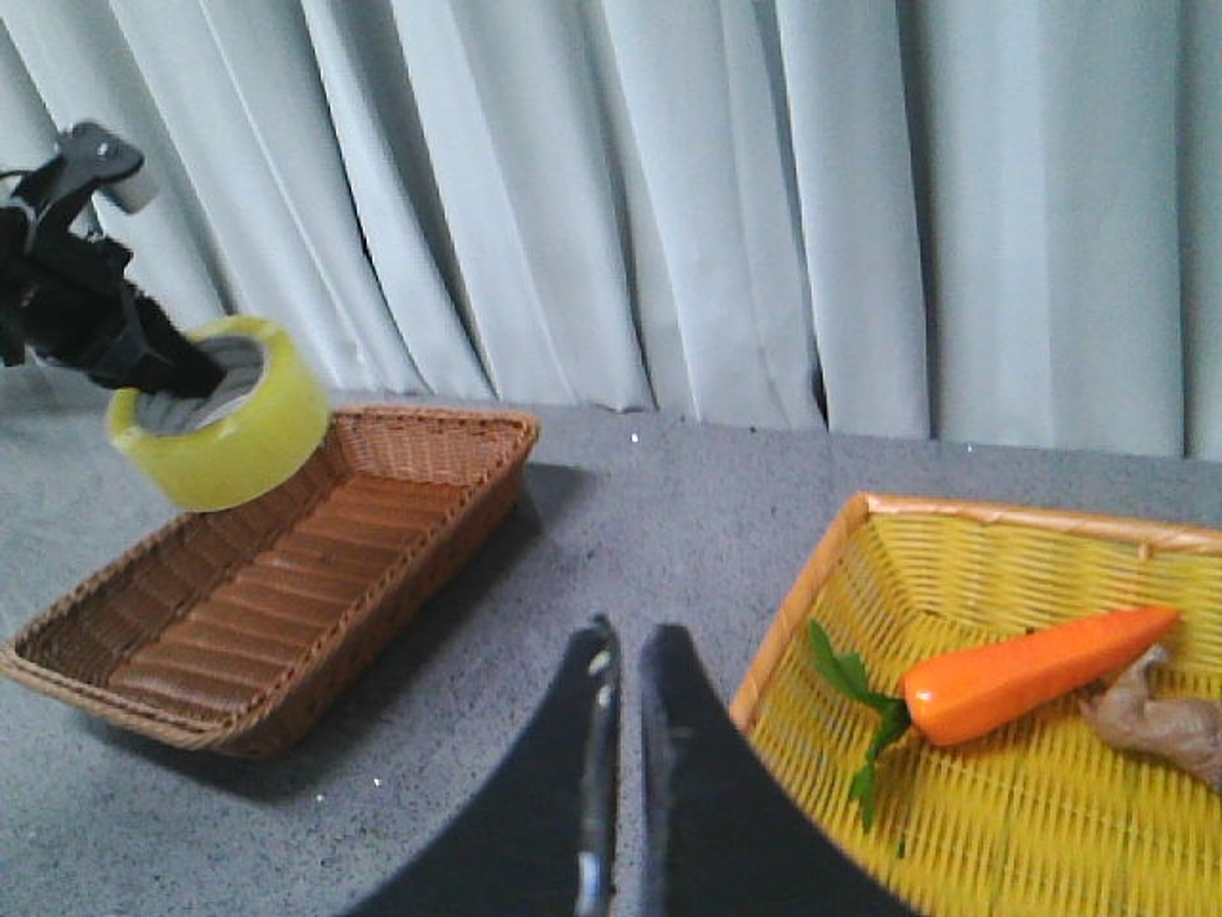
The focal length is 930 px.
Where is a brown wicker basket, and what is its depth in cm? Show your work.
Pixel: (218, 639)
Edge pixels: (109, 719), (532, 417)
Size in the image = √((532 − 109)² + (719 − 417)²) = 520 px
True size ≈ 33.5 cm
Distance from the camera = focal length × true size / size in the image = 930 × 33.5 / 520 = 59.9 cm
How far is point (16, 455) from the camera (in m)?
1.055
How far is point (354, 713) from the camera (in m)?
0.579
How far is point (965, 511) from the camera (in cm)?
52.2
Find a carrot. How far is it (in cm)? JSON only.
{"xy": [965, 692], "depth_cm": 44.3}
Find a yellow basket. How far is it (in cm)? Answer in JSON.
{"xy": [1028, 820], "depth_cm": 42.1}
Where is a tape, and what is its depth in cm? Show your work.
Pixel: (218, 449)
Edge pixels: (152, 476), (298, 357)
Size in the image = √((298 − 152)² + (476 − 357)²) = 188 px
True size ≈ 10.0 cm
Distance from the camera = focal length × true size / size in the image = 930 × 10.0 / 188 = 49.5 cm
